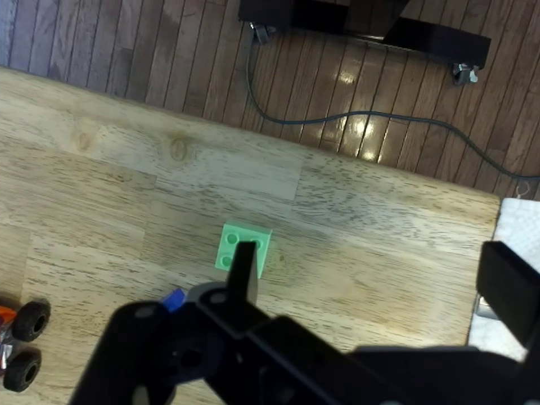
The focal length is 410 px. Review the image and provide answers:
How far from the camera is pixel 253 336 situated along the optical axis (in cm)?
9.1

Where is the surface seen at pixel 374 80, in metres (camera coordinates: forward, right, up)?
(1.117, 0.286, 0.335)

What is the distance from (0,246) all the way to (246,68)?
938mm

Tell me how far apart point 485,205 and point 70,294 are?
0.304 metres

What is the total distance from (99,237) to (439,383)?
27.0 cm

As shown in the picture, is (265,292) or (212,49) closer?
(265,292)

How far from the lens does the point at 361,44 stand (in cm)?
110.5

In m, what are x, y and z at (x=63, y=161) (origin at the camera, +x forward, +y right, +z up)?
(0.298, -0.144, 0.029)

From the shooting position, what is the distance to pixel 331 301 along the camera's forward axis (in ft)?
0.958

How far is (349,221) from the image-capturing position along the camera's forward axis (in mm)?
282

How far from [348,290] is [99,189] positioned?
0.190 metres

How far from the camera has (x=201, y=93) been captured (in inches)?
46.20

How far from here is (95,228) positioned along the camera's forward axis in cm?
30.3

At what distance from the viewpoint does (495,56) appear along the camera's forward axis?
1081 mm

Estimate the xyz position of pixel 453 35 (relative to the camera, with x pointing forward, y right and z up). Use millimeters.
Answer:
(995, 450, 410)

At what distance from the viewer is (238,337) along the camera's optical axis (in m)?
0.096

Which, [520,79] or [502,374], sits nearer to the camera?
[502,374]

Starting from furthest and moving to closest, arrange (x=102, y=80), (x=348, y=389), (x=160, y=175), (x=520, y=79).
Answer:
(x=102, y=80), (x=520, y=79), (x=160, y=175), (x=348, y=389)

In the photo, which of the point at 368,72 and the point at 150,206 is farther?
the point at 368,72

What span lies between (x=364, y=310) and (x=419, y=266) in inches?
1.97

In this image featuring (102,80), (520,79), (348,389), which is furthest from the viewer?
(102,80)

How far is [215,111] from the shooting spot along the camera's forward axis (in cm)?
117.6

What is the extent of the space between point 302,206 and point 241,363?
0.191 meters
